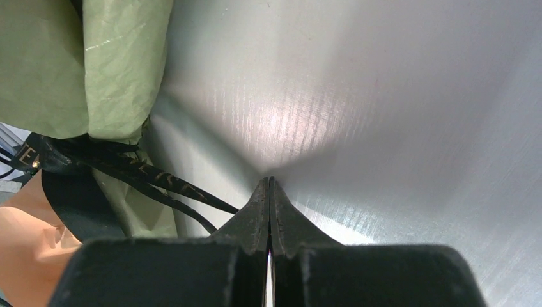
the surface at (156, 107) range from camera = 184 millimetres
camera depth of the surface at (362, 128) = 109 millimetres
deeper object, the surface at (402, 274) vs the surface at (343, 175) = the surface at (343, 175)
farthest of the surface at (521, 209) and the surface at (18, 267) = the surface at (18, 267)
